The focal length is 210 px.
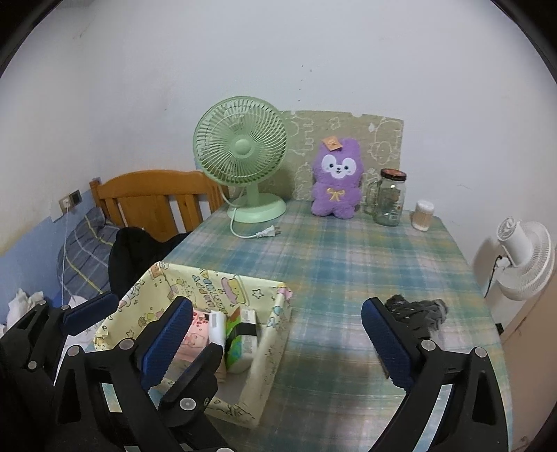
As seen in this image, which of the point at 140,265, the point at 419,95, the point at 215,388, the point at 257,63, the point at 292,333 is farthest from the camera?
the point at 140,265

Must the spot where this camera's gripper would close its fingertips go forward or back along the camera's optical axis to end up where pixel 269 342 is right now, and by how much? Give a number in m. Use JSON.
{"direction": "forward", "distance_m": 0.050}

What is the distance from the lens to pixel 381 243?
17.82 inches

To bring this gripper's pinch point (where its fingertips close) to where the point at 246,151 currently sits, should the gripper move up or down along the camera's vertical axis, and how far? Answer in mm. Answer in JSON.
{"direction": "up", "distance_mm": 222}

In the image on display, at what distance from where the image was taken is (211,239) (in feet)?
1.67

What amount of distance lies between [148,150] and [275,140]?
61.5 cm

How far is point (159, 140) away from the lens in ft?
2.23

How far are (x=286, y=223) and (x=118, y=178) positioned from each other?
2.889ft

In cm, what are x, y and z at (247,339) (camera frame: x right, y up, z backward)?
(-3.3, -11.1, -21.9)

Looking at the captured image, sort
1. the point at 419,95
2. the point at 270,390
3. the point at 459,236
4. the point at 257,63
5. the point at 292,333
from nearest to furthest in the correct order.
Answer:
the point at 270,390
the point at 292,333
the point at 419,95
the point at 257,63
the point at 459,236

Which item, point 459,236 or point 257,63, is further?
point 459,236

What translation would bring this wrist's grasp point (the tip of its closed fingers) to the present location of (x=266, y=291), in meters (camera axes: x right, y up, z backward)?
(-0.013, -0.024, -0.115)

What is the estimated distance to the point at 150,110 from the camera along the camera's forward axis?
2.015ft

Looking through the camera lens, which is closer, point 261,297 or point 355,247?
point 261,297

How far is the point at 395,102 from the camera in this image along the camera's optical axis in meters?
0.43

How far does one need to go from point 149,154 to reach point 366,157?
809 mm

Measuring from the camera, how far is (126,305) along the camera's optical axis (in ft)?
0.71

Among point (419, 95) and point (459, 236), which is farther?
point (459, 236)

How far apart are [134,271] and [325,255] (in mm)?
713

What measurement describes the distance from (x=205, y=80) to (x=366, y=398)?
2.787 ft

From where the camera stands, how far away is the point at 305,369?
23.4 cm

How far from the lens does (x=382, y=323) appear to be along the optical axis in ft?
0.28

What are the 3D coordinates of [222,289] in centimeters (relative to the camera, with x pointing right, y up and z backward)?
(-7.0, -6.4, -26.3)

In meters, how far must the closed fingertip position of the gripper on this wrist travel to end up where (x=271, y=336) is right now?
0.08

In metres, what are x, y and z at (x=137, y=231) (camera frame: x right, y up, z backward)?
(-0.575, 0.035, -0.753)

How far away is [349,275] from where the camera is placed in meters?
0.38

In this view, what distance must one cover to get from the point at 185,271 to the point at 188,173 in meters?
0.55
